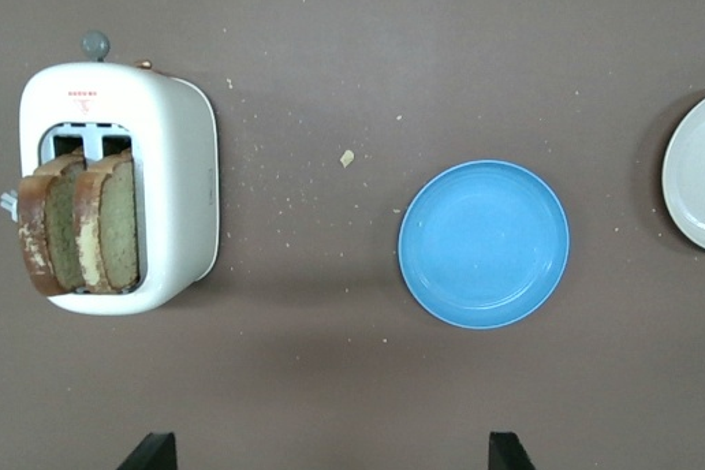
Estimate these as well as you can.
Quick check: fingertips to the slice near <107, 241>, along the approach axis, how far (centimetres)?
24.8 centimetres
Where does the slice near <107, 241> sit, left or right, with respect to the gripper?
Left
